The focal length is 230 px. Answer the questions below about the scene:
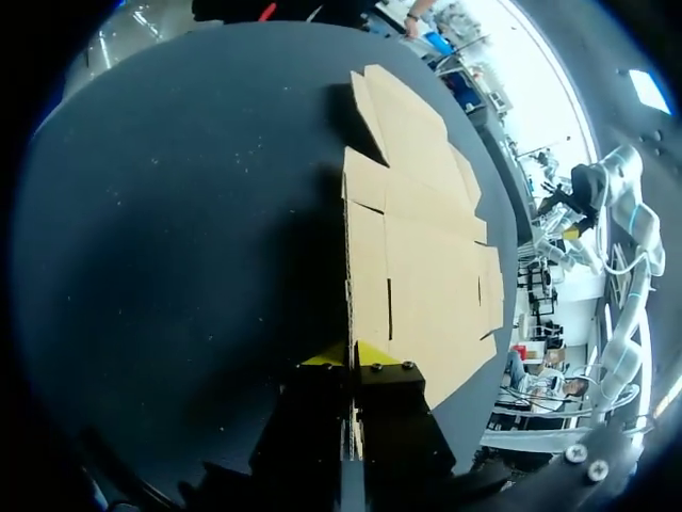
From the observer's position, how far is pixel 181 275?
88 mm

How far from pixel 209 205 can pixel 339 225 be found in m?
0.09

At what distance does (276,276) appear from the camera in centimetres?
12.0

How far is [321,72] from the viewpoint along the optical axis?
0.555ft

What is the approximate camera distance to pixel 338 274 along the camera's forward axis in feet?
0.47

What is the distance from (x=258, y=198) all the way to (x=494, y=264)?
1.224 feet

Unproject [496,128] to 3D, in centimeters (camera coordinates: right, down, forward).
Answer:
(95.2, -88.4, 104.2)

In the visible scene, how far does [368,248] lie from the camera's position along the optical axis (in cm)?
15.2

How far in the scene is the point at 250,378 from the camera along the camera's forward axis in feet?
0.33

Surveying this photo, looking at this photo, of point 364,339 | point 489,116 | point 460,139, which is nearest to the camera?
point 364,339

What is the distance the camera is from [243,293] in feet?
0.35

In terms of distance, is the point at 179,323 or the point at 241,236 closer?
the point at 179,323

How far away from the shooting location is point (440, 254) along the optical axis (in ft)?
0.69

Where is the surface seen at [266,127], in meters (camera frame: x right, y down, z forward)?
(-0.058, -0.094, 0.127)

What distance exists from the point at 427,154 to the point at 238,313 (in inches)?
10.15

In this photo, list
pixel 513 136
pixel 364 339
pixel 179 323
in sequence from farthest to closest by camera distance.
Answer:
pixel 513 136 > pixel 364 339 > pixel 179 323

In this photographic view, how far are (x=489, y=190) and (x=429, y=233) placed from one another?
1.205 ft

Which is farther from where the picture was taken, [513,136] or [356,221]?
[513,136]

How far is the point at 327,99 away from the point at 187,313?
0.661 feet

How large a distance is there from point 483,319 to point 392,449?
0.943ft

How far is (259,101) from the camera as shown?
0.12 metres

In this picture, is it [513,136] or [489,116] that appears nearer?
[489,116]

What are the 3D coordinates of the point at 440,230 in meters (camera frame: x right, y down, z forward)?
(0.093, -0.034, 0.218)
